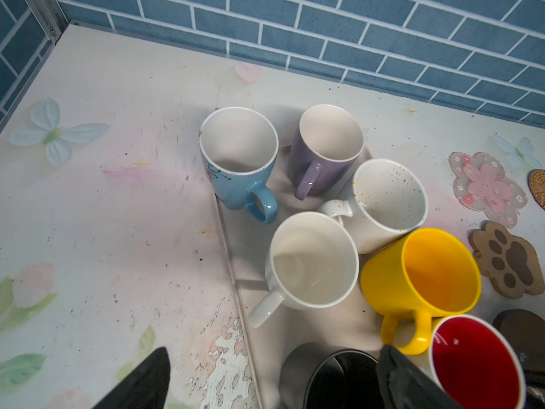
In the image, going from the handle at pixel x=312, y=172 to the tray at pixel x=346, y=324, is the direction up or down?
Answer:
down
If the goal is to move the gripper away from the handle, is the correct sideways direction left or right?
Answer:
left
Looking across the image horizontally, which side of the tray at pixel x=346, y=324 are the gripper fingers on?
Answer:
left
